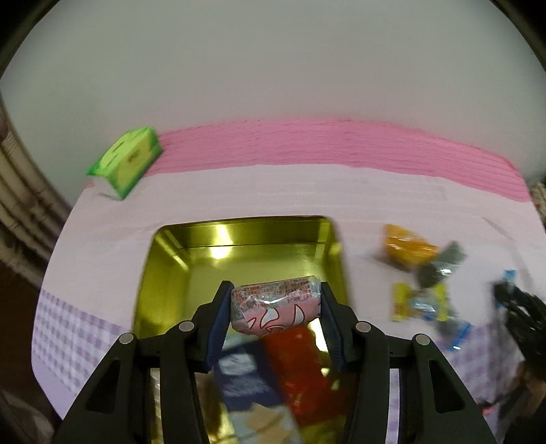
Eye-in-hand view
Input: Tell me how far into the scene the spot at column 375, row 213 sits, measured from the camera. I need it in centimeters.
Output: 23.5 centimeters
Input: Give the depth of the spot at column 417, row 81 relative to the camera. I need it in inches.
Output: 9.6 inches
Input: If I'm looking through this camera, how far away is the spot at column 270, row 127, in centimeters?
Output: 35.0 centimeters
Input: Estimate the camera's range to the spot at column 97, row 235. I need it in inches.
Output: 9.9 inches
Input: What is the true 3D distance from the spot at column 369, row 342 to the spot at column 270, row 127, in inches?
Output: 14.5 inches
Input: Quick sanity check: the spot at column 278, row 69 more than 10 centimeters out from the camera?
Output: yes
